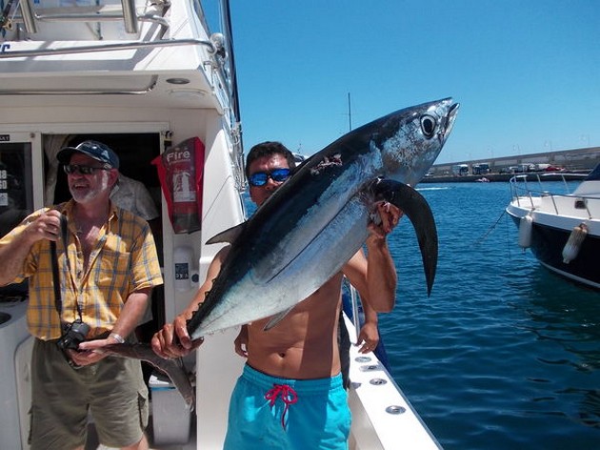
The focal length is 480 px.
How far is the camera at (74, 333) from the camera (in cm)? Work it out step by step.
Opposite edges: (58, 343), (90, 327)
Physical size ≈ 13.9 cm
Apparent size = √((90 - 58)² + (343 - 327)²) = 36 px
Depth = focal length · physical size / apparent size = 480 · 13.9 / 36 = 185.3 cm
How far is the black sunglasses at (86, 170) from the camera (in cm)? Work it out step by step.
Opposite edges: (63, 168), (108, 169)
Physical size ≈ 18.4 cm
Apparent size = √((108 - 63)² + (169 - 168)²) = 45 px
Depth = focal length · physical size / apparent size = 480 · 18.4 / 45 = 196.3 cm
